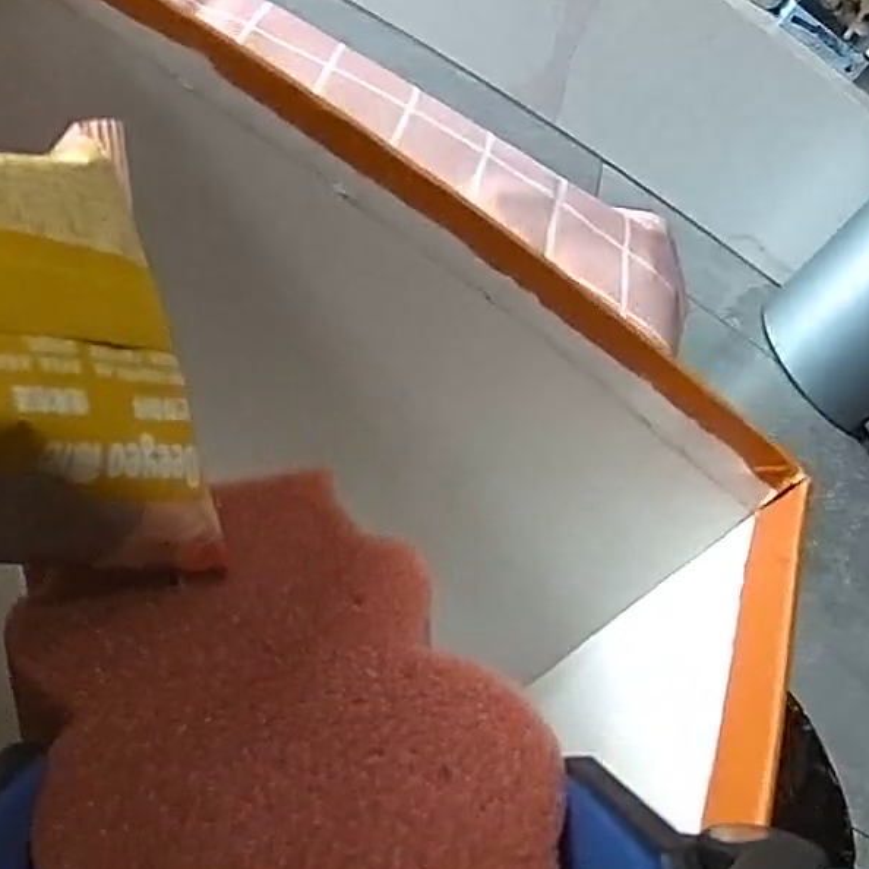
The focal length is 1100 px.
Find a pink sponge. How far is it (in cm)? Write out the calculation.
Location: (302, 821)
Edges: (44, 785), (547, 730)
Size in pixels = √((547 − 44)² + (785 − 730)²) = 506 px
Real size ≈ 6.2 cm
Distance = focal length × real size / size in pixels = 1100 × 6.2 / 506 = 13.5 cm
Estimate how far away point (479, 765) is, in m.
0.130
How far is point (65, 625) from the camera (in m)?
0.142
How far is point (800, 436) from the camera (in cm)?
131.1
